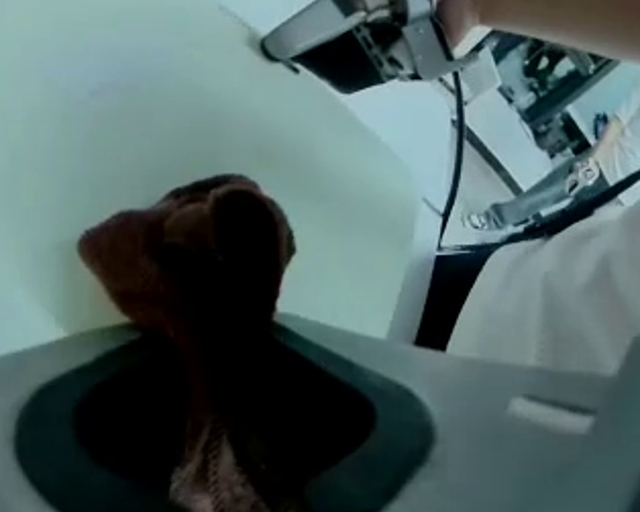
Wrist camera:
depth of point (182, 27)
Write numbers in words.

Seventeen centimetres

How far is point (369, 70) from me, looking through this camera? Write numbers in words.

Twenty-six centimetres

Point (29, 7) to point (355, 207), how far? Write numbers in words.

Thirty-four centimetres

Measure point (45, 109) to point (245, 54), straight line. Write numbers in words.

Fifteen centimetres

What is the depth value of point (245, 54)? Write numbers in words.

Nineteen centimetres

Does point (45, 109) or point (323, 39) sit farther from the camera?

Point (323, 39)

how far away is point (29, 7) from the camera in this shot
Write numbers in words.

Thirteen centimetres

